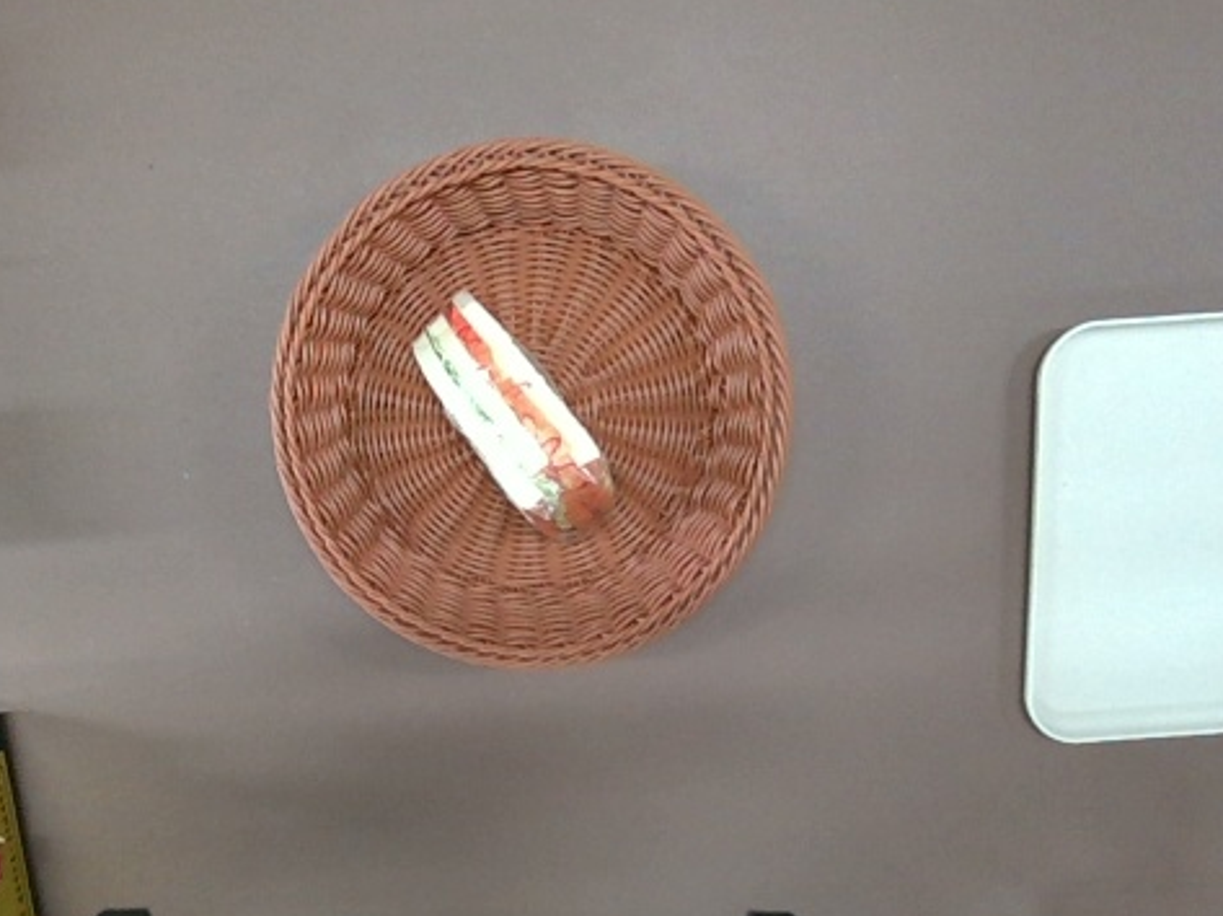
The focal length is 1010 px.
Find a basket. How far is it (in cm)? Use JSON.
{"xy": [347, 490], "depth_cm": 60.5}
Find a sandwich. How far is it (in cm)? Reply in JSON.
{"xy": [513, 412], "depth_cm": 52.1}
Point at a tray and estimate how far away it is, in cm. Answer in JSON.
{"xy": [1198, 516], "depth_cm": 62.5}
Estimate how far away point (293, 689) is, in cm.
66.1
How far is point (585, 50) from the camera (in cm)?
57.5
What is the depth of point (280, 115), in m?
0.585
